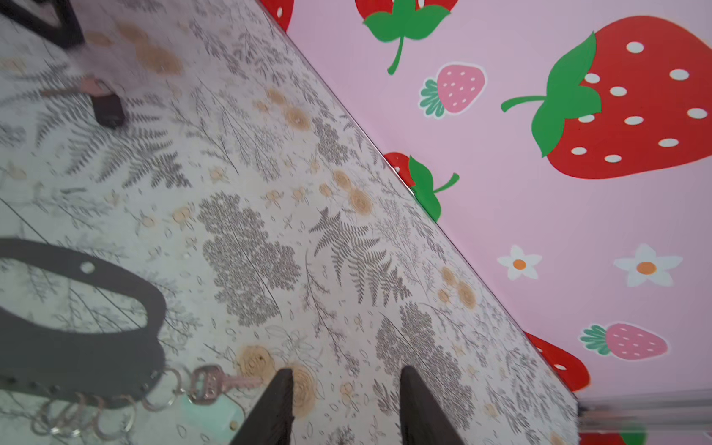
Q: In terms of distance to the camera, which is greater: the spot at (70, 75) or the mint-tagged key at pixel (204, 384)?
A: the spot at (70, 75)
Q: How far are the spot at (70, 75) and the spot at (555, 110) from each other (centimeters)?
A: approx. 54.5 centimeters
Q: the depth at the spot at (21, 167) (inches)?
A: approx. 8.1 inches
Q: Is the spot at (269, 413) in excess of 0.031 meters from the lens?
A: yep
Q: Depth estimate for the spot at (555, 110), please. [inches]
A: approx. 15.1 inches
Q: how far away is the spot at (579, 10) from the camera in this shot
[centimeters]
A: approx. 33.5 centimeters
